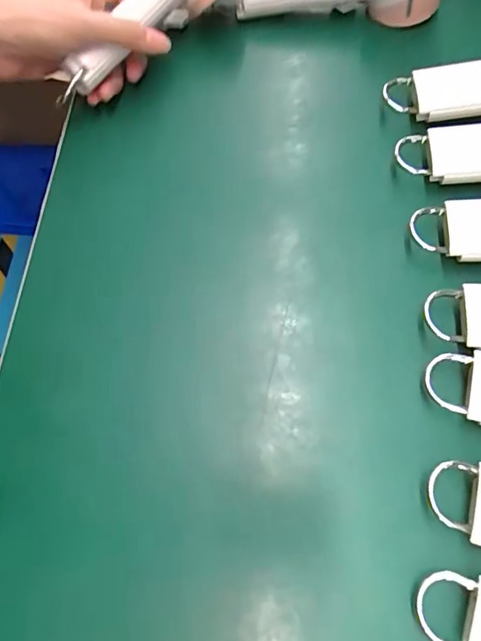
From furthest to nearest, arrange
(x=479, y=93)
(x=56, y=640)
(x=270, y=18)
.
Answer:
(x=270, y=18) → (x=479, y=93) → (x=56, y=640)

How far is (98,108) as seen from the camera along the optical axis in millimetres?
396

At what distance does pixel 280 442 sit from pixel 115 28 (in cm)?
29.3

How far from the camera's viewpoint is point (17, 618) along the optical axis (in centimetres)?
26.1

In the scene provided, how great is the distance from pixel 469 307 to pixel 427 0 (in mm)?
281

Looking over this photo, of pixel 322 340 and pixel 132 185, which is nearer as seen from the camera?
pixel 322 340

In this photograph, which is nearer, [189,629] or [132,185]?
[189,629]

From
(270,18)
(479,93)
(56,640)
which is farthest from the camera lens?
(270,18)

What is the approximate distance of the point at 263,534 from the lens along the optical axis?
27.5 cm

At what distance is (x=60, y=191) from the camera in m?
0.45

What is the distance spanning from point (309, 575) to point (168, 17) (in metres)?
0.43

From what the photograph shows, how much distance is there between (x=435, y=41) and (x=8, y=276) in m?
1.02

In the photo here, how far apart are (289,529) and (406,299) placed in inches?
6.28

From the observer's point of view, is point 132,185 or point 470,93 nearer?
point 470,93

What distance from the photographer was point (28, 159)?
3.049 ft

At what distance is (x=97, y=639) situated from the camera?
263 millimetres

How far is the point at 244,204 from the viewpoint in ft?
1.44

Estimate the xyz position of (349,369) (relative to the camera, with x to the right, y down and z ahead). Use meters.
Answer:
(0.068, 0.030, 0.301)

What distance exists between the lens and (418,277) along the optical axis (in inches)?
12.61

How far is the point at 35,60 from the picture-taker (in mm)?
322

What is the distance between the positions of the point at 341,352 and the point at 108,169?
11.07 inches

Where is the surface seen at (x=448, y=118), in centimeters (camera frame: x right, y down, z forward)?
(15.8, -15.3, 35.4)

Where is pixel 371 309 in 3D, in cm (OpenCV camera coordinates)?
(8.5, -0.7, 31.3)
